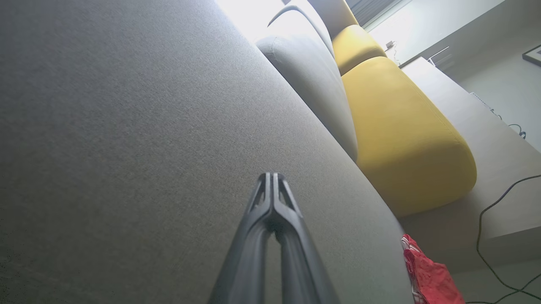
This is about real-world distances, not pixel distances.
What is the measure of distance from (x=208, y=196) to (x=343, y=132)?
2.226 feet

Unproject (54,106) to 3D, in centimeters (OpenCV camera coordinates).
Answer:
(-13.9, -3.5, 12.5)

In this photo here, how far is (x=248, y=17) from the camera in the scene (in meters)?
1.593

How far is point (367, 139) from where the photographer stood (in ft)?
3.039

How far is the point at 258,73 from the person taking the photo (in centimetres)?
34.8

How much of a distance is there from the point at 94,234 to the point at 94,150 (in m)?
0.054

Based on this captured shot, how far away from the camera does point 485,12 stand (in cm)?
138.9

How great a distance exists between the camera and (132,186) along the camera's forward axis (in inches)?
5.61

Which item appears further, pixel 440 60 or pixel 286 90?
pixel 440 60

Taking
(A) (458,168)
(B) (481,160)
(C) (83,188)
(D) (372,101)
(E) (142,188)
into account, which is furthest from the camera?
(D) (372,101)

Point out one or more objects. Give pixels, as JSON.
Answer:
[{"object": "cable", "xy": [492, 205]}]

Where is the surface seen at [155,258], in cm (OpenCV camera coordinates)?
(-8.0, 6.7, 14.0)

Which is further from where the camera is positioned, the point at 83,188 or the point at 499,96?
the point at 499,96

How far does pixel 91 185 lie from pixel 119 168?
0.019 meters

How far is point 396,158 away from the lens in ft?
2.512

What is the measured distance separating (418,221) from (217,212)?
3.209ft

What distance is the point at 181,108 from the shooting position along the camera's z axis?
0.193m

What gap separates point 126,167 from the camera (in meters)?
0.143
